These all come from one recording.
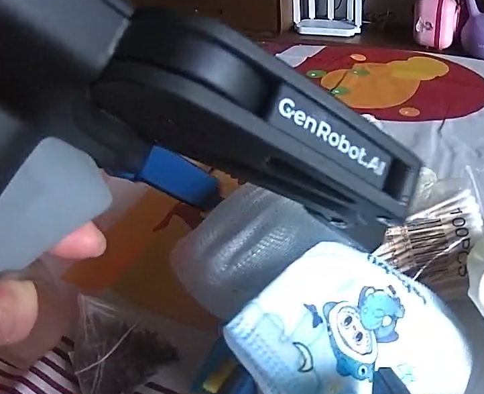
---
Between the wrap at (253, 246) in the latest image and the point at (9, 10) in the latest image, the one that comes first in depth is the point at (9, 10) in the latest image.
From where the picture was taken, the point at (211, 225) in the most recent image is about 212 millimeters away.
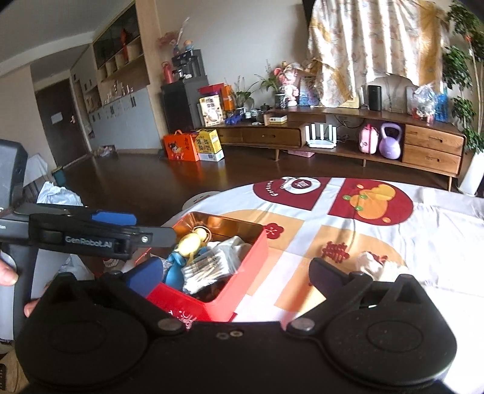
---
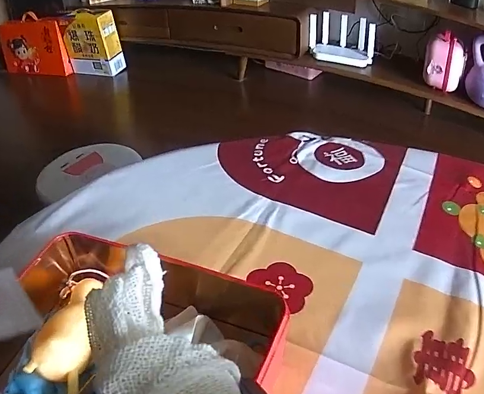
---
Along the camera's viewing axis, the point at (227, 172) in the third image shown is 481 millimeters out.
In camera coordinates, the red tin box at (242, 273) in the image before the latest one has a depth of 327 millimeters.
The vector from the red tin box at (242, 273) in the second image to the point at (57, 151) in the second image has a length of 5514 millimeters.
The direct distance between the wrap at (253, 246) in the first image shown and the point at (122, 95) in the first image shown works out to 99 millimeters.
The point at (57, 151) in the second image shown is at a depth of 3785 millimeters.
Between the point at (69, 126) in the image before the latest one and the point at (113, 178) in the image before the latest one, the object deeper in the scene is the point at (69, 126) in the image before the latest one.
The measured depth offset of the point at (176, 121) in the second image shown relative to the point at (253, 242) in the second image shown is 1988 millimeters.
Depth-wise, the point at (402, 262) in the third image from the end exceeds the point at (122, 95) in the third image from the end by 115 millimeters.
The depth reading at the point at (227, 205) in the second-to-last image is 591 millimeters.
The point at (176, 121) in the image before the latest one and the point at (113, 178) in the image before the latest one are 1092 millimeters apart.
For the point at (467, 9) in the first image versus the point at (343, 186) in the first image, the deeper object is the point at (467, 9) in the first image.
